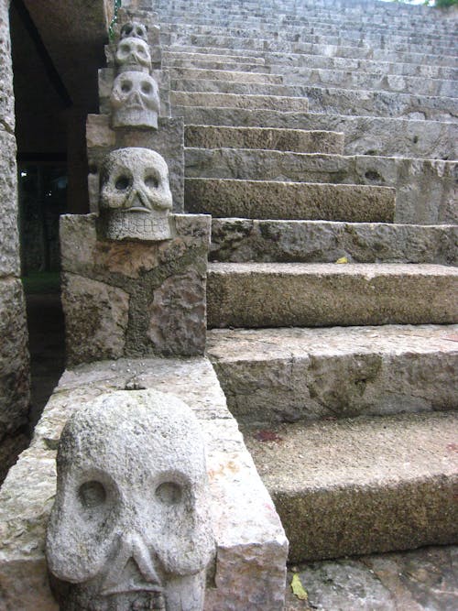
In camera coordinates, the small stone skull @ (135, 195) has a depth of 215 cm.
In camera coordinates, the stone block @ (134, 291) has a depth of 230 cm.
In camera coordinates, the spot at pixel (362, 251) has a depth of 307 cm.
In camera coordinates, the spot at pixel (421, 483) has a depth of 199 cm.
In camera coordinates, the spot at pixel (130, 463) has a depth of 144 cm.
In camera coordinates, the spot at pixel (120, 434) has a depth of 146 cm.
